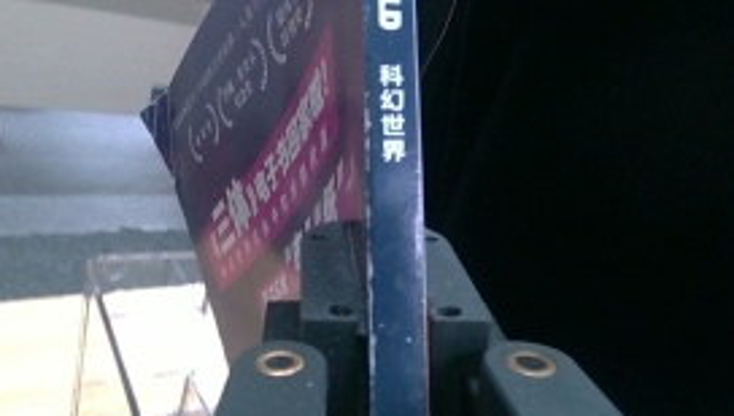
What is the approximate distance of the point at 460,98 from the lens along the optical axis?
165.6 centimetres

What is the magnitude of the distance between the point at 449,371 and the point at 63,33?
1497mm

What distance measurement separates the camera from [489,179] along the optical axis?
168.3cm

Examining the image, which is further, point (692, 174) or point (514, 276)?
point (514, 276)

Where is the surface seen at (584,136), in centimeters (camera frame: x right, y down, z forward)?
(50.9, -16.8, 145.6)

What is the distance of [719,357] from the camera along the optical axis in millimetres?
1233

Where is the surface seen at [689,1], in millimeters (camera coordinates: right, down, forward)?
(640, -412, 1261)

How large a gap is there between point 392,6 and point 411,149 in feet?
0.07

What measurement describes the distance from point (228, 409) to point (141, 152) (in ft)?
7.03

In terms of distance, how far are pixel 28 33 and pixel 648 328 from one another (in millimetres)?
1539

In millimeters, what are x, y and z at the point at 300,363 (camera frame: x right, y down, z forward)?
(-8, 20, 73)

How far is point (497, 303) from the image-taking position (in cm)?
168.1

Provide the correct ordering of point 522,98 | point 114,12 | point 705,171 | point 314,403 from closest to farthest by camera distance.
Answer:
point 314,403 → point 705,171 → point 114,12 → point 522,98

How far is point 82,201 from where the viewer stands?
5.478ft

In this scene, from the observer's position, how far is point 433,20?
4.934 ft

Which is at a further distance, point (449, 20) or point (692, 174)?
point (449, 20)

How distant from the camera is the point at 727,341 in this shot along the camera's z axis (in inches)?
48.14

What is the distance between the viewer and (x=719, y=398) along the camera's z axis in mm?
1232

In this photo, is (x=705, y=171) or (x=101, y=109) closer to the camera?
(x=705, y=171)

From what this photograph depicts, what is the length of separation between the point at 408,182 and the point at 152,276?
0.31 m

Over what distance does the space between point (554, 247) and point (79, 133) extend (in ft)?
5.28

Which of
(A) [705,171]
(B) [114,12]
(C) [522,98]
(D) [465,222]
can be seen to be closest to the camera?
(A) [705,171]

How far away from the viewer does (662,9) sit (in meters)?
1.30
